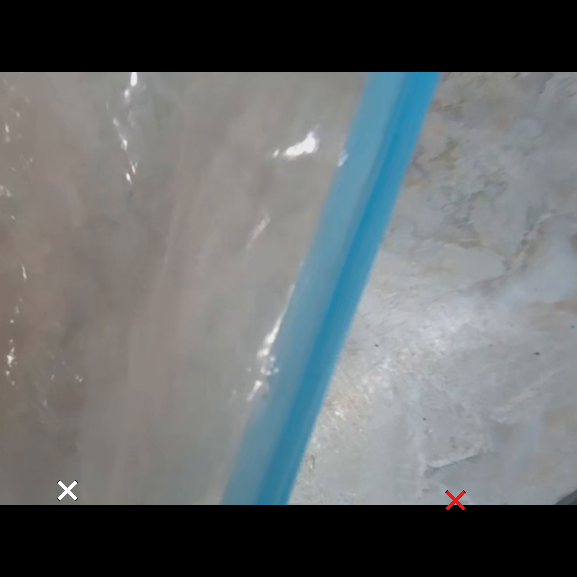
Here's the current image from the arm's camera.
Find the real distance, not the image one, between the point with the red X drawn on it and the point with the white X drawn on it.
129 mm

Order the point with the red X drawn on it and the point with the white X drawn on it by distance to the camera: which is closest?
the point with the white X drawn on it

